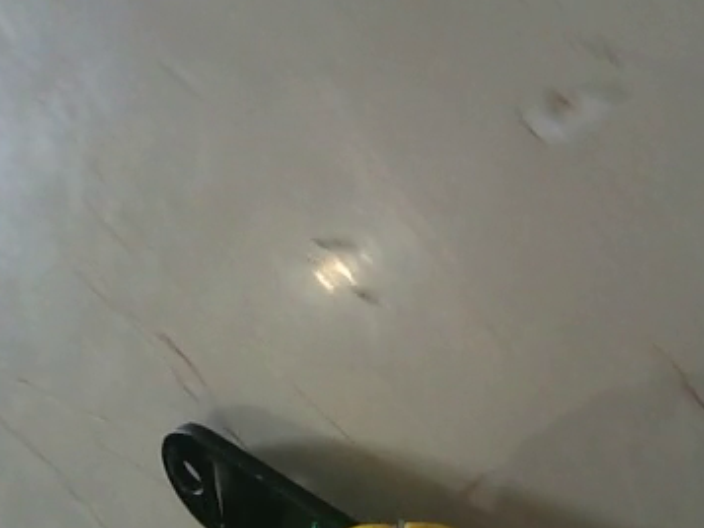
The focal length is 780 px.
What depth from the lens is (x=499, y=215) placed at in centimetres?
9.6

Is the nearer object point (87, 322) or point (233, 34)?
point (233, 34)

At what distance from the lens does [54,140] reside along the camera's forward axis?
13.1 cm

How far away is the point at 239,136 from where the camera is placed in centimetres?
11.3

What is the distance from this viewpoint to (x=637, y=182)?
0.09m

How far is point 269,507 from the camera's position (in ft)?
0.38

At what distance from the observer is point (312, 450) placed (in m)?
0.12

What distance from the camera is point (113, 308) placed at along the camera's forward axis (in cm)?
13.1

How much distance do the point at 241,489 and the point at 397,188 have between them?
0.169 feet

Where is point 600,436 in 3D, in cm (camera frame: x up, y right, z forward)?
(-2.1, 3.1, 9.5)

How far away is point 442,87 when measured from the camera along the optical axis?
9.7 centimetres

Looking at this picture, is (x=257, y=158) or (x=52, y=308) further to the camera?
(x=52, y=308)

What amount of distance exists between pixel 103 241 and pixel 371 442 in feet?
0.18

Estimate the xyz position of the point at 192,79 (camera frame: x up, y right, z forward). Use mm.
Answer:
(27, -23, 115)

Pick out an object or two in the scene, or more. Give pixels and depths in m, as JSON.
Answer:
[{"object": "key", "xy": [227, 489], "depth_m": 0.119}]

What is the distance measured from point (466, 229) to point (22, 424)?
9.7 centimetres

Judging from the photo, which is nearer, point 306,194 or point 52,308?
point 306,194

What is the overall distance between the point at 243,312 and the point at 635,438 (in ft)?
0.19
